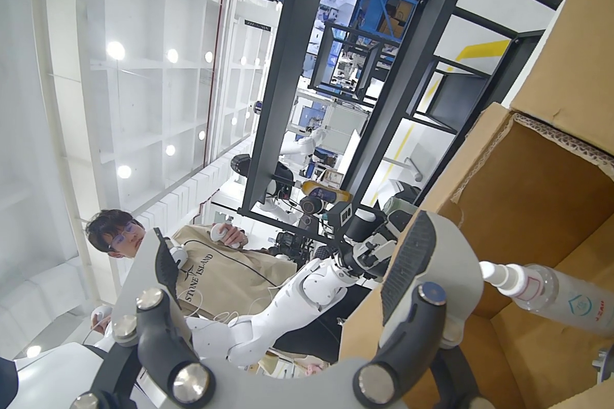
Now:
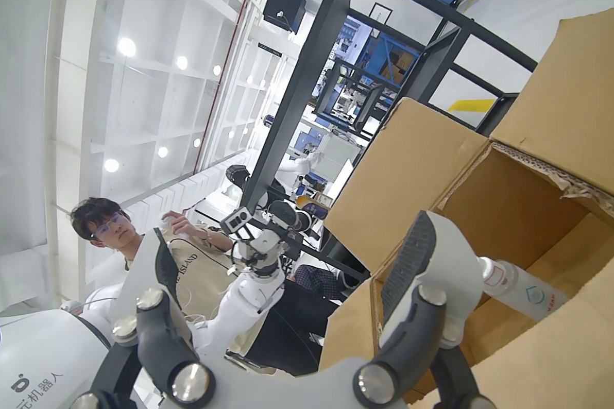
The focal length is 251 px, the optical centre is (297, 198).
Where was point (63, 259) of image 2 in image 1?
[98, 267]
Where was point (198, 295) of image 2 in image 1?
[217, 294]
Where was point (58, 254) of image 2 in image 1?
[91, 264]
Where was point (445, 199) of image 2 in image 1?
[460, 188]
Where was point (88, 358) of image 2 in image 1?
hidden
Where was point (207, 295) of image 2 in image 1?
[227, 293]
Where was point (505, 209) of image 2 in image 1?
[536, 193]
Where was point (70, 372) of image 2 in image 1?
out of view
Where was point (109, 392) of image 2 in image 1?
on the gripper
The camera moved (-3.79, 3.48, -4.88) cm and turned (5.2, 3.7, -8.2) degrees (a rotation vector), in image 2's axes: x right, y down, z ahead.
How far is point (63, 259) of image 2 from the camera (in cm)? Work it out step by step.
Match in image 1: (98, 267)
Lens distortion: too large to triangulate
Depth ≈ 391.1 cm
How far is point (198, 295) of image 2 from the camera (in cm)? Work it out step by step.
Match in image 1: (217, 294)
Lens distortion: small
Corrected for the turn = (217, 294) rotated by (-5.2, -3.7, 8.2) degrees = (180, 309)
Shift in x = 180 - 198 = -18 px
Pixels from centre = 180 - 297 = -117 px
Depth = (focal length * move right - pixels from centre * move ahead) / shift = (251 * (-3.79) - (-117) * (-4.88)) / (-18) = (-951.29 - 570.96) / (-18) = -1522.25 / (-18) = 84.6 cm
